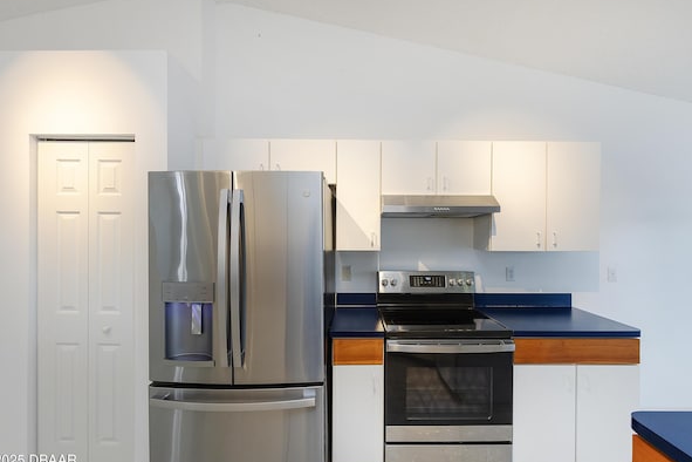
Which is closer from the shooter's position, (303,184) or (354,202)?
(303,184)

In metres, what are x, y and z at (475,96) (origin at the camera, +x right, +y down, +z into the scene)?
(0.97, -1.00, 3.13)

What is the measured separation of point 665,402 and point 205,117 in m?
4.02

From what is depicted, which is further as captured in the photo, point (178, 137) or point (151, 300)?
point (178, 137)

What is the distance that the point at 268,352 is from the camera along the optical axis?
6.91ft

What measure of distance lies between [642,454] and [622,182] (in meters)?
2.62

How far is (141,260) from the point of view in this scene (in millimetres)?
2434

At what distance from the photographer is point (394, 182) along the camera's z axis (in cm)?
275

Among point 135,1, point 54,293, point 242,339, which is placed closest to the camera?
point 242,339

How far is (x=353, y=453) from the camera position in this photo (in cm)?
239

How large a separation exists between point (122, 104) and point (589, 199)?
2926mm

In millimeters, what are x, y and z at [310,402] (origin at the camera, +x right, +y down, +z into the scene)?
(-173, 847, 2079)

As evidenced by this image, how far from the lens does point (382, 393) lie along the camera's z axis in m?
2.39

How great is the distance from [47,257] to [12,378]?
27.6 inches

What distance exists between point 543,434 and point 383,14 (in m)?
2.82

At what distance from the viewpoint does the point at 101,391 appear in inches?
96.7

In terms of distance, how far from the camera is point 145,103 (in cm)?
242

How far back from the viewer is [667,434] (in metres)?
1.00

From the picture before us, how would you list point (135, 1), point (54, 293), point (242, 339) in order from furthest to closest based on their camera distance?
point (135, 1)
point (54, 293)
point (242, 339)

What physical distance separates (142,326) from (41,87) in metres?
1.46

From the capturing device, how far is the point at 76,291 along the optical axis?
248cm

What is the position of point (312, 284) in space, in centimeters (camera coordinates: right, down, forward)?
(-17, 27, 212)

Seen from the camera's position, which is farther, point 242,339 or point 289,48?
point 289,48
